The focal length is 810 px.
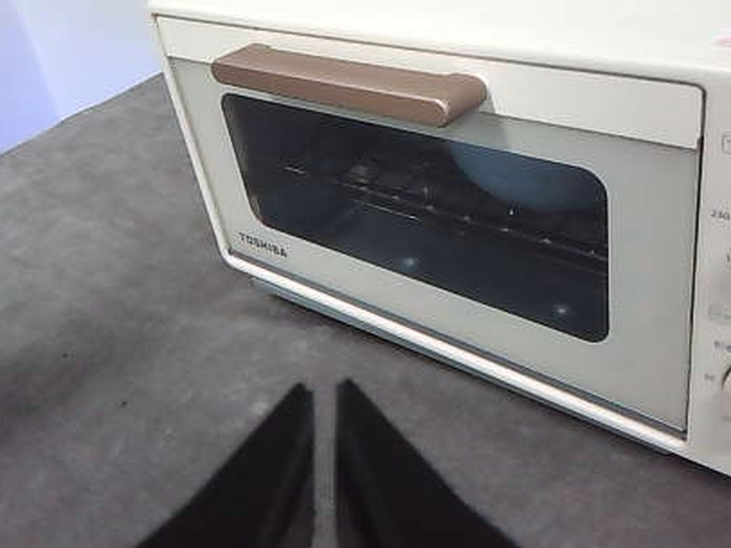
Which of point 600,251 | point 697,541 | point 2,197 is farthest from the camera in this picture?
point 2,197

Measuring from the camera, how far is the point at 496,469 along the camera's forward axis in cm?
39.8

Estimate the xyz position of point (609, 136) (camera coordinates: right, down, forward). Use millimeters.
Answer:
(86, -49, 288)

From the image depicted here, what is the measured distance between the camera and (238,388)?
468mm

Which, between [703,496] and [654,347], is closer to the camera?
[654,347]

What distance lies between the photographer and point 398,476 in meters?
0.093

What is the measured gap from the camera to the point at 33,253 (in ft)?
2.056

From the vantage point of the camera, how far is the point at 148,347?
510 millimetres

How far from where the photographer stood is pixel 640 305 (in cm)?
32.6

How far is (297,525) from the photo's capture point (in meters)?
0.101

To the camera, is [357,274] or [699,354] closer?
[699,354]

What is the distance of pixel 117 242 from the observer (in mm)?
619

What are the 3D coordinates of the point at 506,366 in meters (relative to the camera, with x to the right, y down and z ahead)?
(0.068, 0.045, 0.405)

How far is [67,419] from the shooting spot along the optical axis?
469 millimetres

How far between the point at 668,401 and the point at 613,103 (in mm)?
135

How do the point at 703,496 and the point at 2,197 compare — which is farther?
the point at 2,197

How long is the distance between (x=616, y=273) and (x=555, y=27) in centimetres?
9.8

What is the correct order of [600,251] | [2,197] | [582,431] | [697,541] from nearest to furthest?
1. [600,251]
2. [697,541]
3. [582,431]
4. [2,197]

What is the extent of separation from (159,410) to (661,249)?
0.289m

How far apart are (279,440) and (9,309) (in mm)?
526

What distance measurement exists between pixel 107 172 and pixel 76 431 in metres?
0.328

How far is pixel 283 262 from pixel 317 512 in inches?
5.92

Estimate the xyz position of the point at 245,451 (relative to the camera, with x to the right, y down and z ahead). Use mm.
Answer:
(-15, 21, 100)
